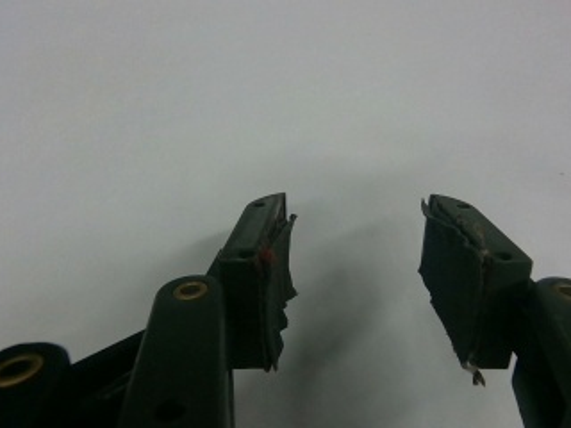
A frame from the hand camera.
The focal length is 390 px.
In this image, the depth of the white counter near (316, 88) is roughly 16.8 centimeters.
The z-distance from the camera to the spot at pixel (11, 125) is 16.5 centimeters.
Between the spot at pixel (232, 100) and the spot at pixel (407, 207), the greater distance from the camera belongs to the spot at pixel (232, 100).
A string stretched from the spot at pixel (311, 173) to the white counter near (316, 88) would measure 4.5 centimeters.
